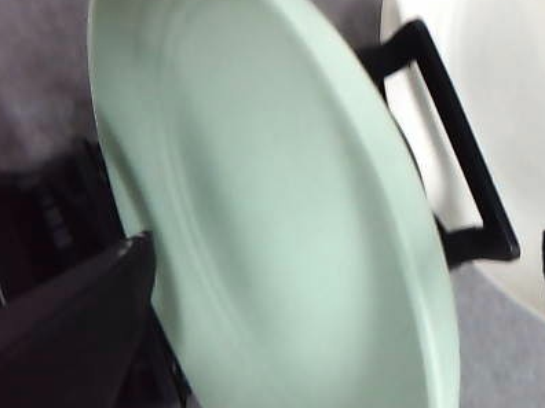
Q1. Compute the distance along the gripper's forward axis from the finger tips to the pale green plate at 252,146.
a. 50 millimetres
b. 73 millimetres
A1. b

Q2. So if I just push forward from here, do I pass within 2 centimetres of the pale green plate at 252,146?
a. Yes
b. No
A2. b

